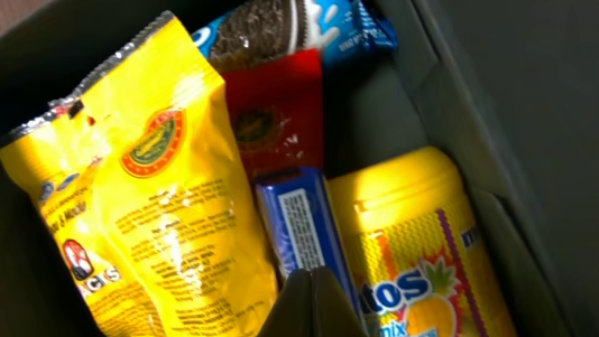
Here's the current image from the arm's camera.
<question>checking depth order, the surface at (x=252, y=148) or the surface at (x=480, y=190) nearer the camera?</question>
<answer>The surface at (x=480, y=190) is nearer.</answer>
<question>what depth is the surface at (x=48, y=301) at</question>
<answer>Looks like 15.6cm.</answer>
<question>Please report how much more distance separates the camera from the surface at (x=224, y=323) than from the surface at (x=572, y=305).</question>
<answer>Depth difference is 2.0cm.</answer>
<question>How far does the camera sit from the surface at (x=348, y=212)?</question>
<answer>That's 12.3cm.</answer>
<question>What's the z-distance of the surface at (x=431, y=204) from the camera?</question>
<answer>Estimated at 11.9cm.</answer>
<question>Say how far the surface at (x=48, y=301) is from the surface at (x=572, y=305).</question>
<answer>Straight line: 18.9cm.</answer>
